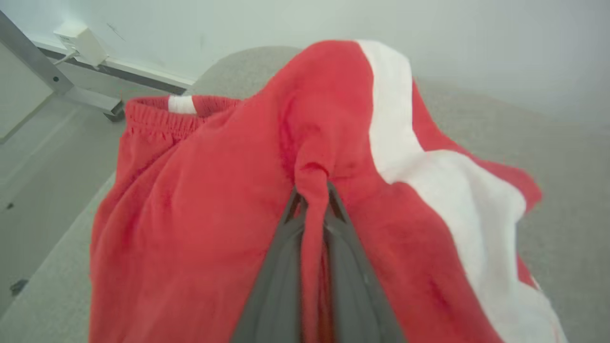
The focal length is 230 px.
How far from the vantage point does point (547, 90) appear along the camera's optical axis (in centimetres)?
31.8

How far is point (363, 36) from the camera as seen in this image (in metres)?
0.341

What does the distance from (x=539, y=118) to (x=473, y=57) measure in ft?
0.571

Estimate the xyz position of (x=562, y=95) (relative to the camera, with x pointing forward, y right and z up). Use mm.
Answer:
(316, 374, 125)

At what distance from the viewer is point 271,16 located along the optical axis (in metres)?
0.356

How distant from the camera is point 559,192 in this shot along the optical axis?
0.485ft

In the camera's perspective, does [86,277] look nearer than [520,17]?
Yes

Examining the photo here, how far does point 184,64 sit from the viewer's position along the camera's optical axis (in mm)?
496

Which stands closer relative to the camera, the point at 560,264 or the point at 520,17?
the point at 560,264

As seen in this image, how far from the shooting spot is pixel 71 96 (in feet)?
1.962

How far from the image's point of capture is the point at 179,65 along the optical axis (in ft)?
1.652

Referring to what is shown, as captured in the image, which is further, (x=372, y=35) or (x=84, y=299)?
(x=372, y=35)

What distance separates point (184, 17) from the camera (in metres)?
0.400

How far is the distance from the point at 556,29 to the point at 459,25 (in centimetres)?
11.2

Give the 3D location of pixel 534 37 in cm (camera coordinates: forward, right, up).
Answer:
(27.5, 29.1, 18.2)

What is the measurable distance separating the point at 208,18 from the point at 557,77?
0.544 meters

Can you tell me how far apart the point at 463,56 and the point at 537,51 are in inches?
3.46
